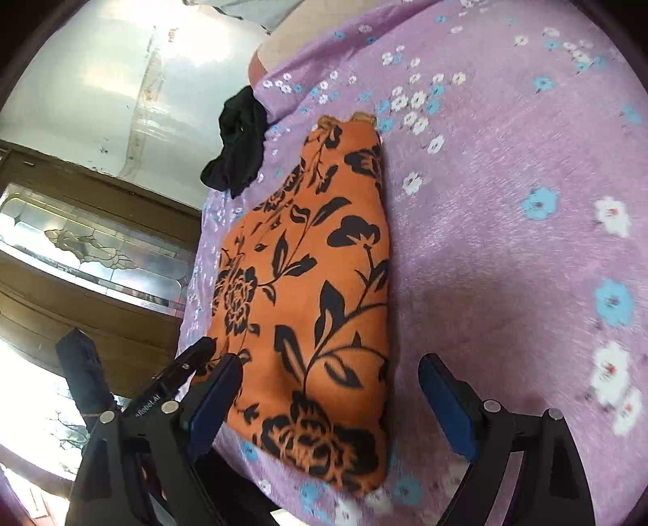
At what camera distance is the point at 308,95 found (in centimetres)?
40.3

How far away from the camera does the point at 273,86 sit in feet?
1.454

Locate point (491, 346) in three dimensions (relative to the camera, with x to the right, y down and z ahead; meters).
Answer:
(0.088, 0.033, 0.110)

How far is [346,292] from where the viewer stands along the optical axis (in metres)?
0.135

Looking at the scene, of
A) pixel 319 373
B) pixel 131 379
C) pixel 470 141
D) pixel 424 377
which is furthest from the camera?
pixel 131 379

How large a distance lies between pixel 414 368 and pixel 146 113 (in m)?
1.255

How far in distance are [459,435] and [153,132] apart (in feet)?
4.323

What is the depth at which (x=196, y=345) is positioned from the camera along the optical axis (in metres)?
0.191

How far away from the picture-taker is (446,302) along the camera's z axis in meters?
0.139

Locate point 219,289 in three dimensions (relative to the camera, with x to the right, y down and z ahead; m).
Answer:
(-0.130, 0.006, 0.279)

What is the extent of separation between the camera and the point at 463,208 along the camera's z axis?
5.69 inches

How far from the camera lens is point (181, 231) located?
43.49 inches

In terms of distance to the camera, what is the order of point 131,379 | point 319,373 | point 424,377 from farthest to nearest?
point 131,379 > point 319,373 > point 424,377

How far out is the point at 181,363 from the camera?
15.8 cm

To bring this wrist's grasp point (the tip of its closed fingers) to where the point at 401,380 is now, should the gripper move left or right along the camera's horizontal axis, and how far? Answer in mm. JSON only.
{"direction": "right", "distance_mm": 45}

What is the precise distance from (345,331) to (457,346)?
6.5 cm

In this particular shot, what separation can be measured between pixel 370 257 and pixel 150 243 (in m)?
1.234

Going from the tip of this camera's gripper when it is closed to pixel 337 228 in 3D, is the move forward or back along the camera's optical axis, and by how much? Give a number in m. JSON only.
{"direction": "forward", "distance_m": 0.026}

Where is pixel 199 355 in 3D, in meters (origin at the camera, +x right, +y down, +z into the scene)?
(-0.109, 0.060, 0.186)

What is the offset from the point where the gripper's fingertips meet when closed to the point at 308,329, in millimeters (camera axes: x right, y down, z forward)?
(-13, -10, 14)

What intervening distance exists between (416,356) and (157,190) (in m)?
1.399

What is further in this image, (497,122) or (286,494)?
(286,494)

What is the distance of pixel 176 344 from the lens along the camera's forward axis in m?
0.972

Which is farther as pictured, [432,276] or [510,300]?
[432,276]

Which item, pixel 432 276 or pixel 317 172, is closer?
pixel 432 276

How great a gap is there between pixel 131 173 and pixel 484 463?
1514mm

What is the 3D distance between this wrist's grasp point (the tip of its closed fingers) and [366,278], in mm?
45
